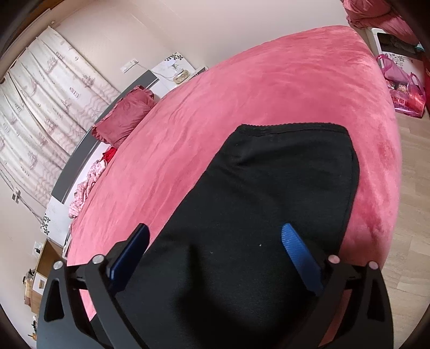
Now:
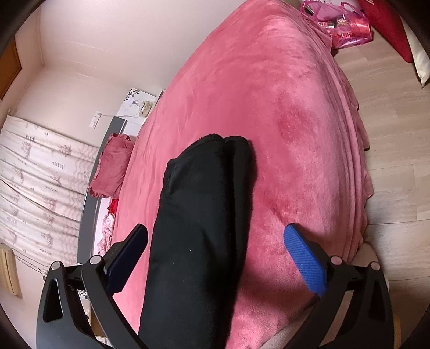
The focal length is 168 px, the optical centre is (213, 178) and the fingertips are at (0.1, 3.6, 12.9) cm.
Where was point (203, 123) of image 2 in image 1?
[276, 108]
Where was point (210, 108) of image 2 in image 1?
[288, 98]
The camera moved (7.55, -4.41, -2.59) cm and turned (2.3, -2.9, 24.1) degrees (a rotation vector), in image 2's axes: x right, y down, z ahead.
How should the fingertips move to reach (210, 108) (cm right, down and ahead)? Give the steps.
In image 1: (288, 98)
Lens distortion: too large to triangulate
Depth ≈ 25.6 cm
Right of the camera ≈ -0.4 cm
Down from the camera ≈ -11.4 cm
From the fingertips = (right, down, depth) - fingertips = (-0.4, -11.4, 25.6) - (0.1, 3.6, 12.9) = (-0.5, -15.0, 12.7) cm
Would closing now pinch that exact spot? no
